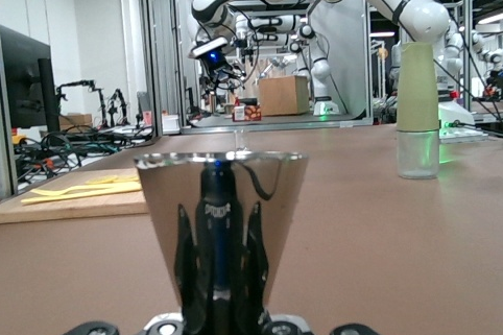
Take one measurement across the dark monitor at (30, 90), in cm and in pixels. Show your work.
Physical span ≈ 30.6 cm
Endpoints: (24, 36), (35, 125)
Span in the image = sqrt((35 - 24)^2 + (125 - 36)^2) = 90 px
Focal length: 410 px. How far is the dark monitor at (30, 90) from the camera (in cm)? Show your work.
Distance from the camera = focal length * physical span / span in the image = 410 * 30.6 / 90 = 139.4 cm
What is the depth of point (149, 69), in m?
1.857
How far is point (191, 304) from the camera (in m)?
0.112
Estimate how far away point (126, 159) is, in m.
1.189
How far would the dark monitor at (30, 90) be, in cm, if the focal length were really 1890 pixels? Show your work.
Distance from the camera = focal length * physical span / span in the image = 1890 * 30.6 / 90 = 642.6 cm
